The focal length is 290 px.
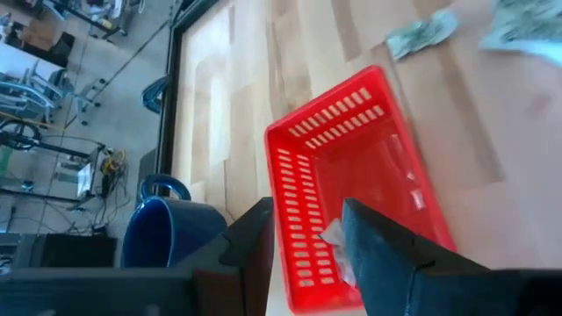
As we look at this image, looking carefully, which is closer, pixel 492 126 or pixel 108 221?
pixel 492 126

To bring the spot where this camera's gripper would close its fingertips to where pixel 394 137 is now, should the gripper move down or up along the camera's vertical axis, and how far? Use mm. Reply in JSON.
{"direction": "up", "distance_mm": 38}

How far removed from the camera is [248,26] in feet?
1.39

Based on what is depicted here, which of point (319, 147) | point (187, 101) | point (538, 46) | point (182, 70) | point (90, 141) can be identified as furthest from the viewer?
point (90, 141)

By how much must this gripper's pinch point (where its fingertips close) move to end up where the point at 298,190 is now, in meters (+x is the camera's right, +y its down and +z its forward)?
(0.003, 0.007, 0.140)

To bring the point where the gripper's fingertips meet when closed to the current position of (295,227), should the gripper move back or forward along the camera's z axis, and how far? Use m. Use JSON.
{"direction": "forward", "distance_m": 0.118}

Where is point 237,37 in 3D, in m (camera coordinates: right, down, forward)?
(-0.071, -0.190, 0.436)

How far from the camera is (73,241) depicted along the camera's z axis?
2135 millimetres

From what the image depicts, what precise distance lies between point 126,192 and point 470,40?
9.031 feet

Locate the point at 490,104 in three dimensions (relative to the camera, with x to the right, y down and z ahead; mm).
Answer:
(147, -40, 200)

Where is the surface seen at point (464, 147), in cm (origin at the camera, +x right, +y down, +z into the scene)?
(13.0, -1.0, 20.3)

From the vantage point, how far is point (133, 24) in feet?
11.72

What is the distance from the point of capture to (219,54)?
0.46 metres

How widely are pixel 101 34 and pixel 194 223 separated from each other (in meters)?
4.68

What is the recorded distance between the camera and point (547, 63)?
0.607 feet

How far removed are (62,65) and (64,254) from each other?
2793mm

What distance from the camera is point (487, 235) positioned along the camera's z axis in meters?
0.18

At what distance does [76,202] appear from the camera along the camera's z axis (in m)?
2.74

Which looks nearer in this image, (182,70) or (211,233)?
(211,233)

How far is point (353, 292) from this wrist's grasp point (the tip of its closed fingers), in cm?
12.1

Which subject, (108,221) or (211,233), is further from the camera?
(108,221)

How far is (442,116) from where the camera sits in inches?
8.59

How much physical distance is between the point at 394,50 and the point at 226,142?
231 mm

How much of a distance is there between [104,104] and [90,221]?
5.072 feet

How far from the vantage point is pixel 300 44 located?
13.43 inches

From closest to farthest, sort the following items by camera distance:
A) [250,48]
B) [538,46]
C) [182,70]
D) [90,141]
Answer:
1. [538,46]
2. [250,48]
3. [182,70]
4. [90,141]

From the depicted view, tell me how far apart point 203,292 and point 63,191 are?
3690 millimetres
